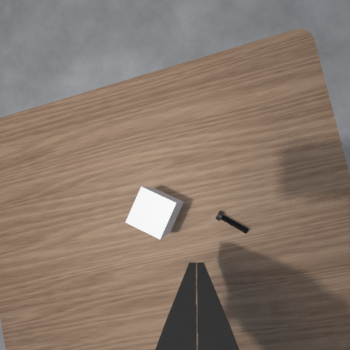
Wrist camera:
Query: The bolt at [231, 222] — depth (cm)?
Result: I'd say 18.5 cm.
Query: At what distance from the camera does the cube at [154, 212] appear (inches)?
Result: Looks like 6.9 in.
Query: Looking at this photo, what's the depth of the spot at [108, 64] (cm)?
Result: Looks like 24.0 cm.
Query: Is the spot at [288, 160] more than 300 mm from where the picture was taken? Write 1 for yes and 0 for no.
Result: 0
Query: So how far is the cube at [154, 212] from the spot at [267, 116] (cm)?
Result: Just about 14.1 cm.
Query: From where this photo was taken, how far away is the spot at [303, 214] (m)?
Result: I'd say 0.177 m.
